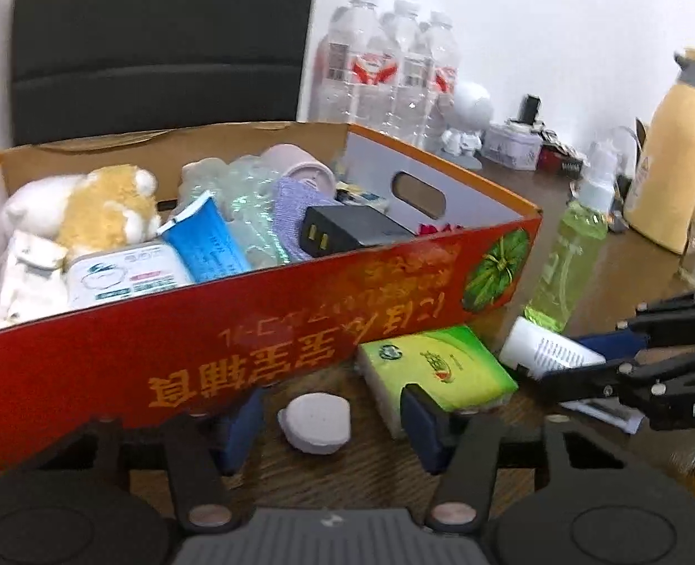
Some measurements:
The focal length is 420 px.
Of pixel x=396, y=332 and pixel x=376, y=51, the more remote from the camera is pixel x=376, y=51.
As the crow flies, pixel x=151, y=354 to pixel x=450, y=117 is 56.3cm.
Pixel x=492, y=296 has a depth from the camera of 25.1cm.
Between pixel x=642, y=204 and pixel x=430, y=376, the one lying at greater depth is pixel x=642, y=204.
The photo places pixel x=450, y=117 at a depth of 57.2cm.
The estimated distance from pixel x=492, y=296 to pixel x=642, y=204 is 44.0cm.
